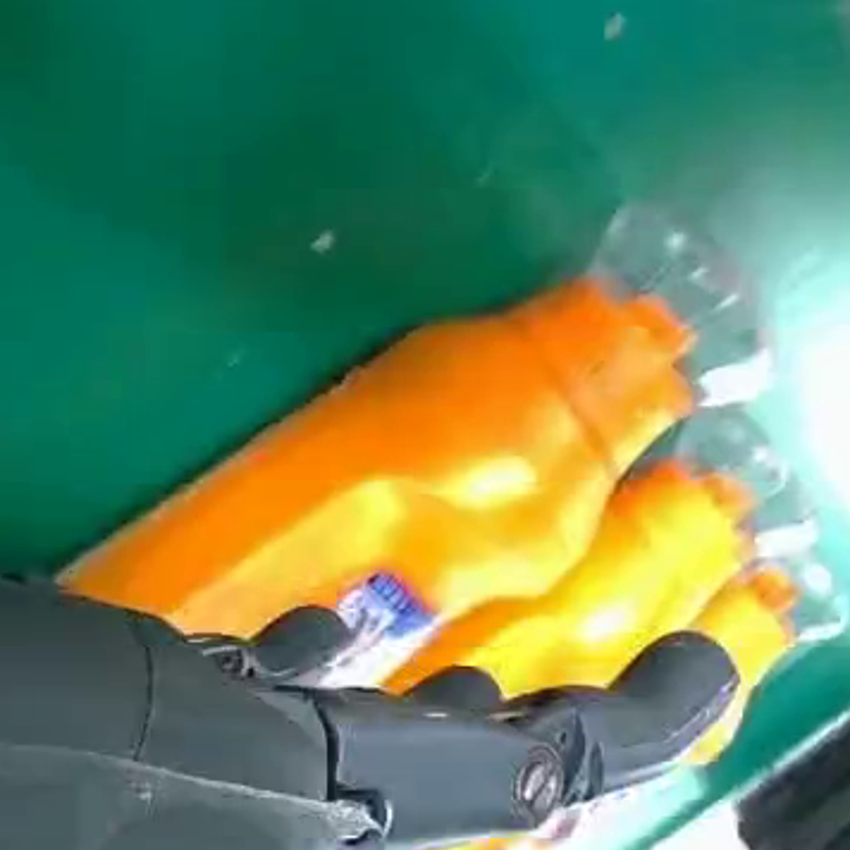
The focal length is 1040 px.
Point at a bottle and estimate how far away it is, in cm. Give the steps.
Location: (404, 507)
Edges: (359, 368), (513, 596)
Size in pixels = √((513 − 359)² + (596 − 368)²) = 275 px
True size ≈ 7.7 cm
Depth = focal length × true size ÷ size in pixels = 1040 × 7.7 ÷ 275 = 29.1 cm
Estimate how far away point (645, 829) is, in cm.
76.9
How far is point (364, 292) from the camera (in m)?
0.281
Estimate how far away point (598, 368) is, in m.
0.285
